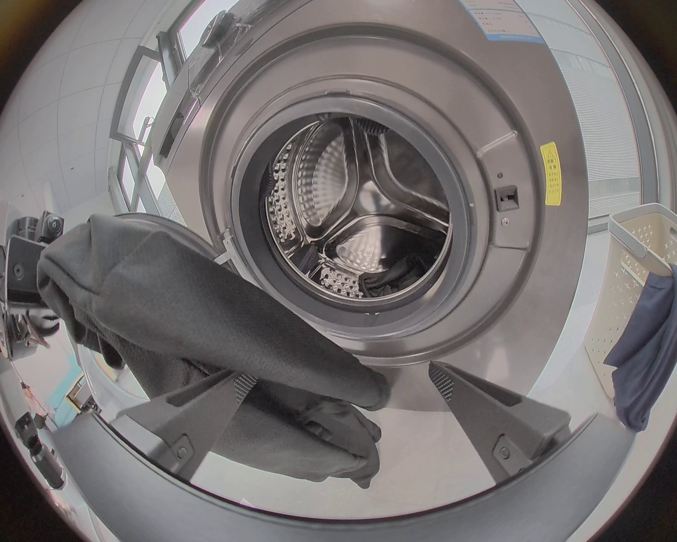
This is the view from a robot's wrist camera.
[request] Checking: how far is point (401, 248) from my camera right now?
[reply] 50.4 cm
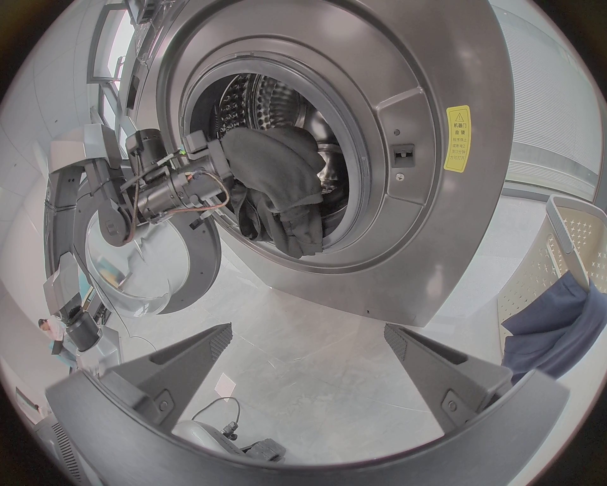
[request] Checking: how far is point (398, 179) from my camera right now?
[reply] 14.1 cm
